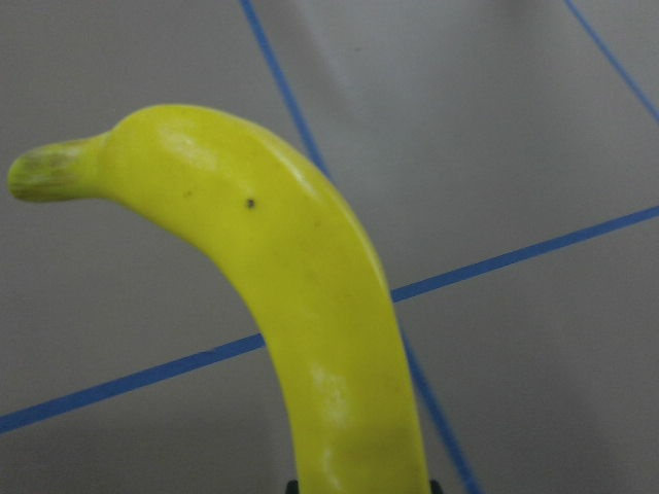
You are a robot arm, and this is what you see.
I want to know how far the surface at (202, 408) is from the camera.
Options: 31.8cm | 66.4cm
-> 31.8cm
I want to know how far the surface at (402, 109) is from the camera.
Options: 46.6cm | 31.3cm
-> 46.6cm
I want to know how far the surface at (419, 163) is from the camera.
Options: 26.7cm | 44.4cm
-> 44.4cm
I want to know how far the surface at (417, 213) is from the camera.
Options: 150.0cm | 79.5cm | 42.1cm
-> 42.1cm
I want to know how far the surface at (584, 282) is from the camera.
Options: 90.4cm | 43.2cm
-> 43.2cm
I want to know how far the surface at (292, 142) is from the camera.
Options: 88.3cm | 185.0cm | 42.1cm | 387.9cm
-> 42.1cm
